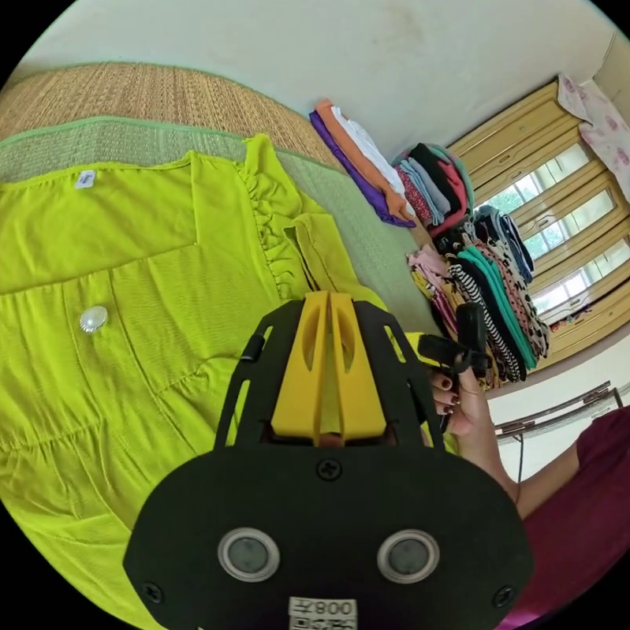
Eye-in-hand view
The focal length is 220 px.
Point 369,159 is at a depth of 64.7 cm.
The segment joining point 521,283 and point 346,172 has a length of 72.4 cm.
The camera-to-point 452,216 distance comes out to 120.1 cm.
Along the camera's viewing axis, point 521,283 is 52.0 cm out.
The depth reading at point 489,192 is 131.5 cm.
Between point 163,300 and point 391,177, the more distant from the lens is point 391,177.
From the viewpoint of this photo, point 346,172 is 69.5 cm away.
